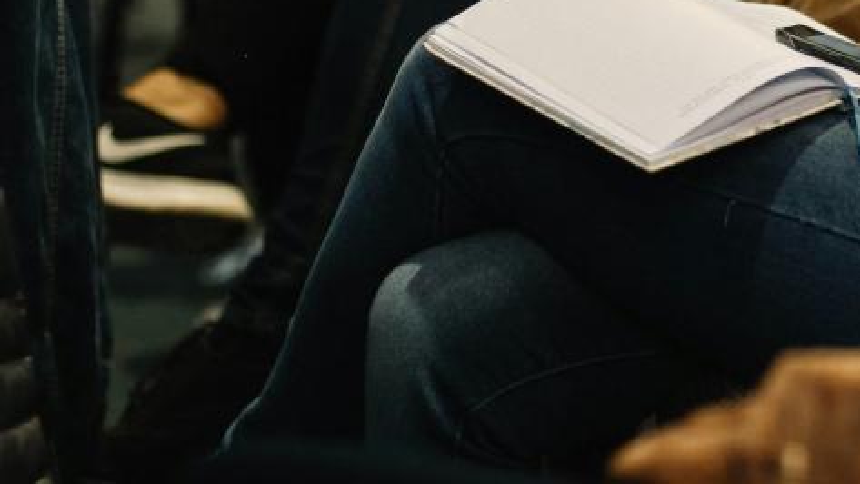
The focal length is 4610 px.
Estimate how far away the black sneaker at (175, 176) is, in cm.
376.3
